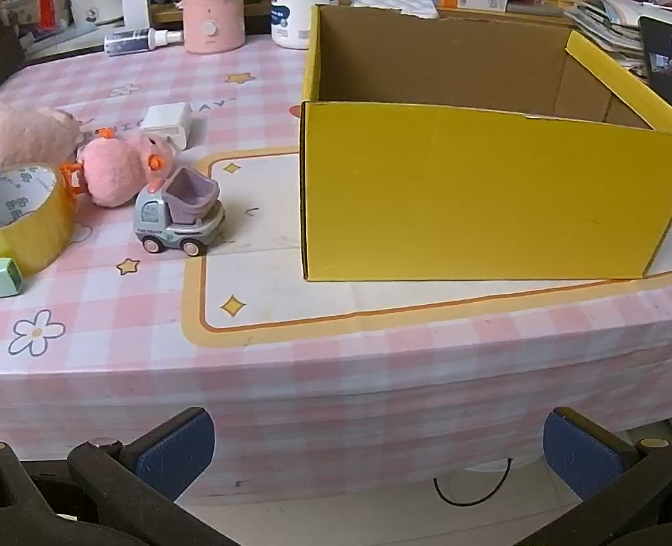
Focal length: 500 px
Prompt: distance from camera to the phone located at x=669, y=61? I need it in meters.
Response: It's 0.518 meters away.

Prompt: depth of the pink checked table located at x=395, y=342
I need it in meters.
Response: I'd estimate 0.279 meters.

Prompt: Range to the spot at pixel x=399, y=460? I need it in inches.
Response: About 13.7 inches.

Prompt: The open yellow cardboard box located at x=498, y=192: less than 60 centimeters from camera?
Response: Yes

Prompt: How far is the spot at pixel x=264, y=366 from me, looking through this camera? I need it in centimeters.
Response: Roughly 26.8 centimeters.

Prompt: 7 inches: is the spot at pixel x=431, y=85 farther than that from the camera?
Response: Yes

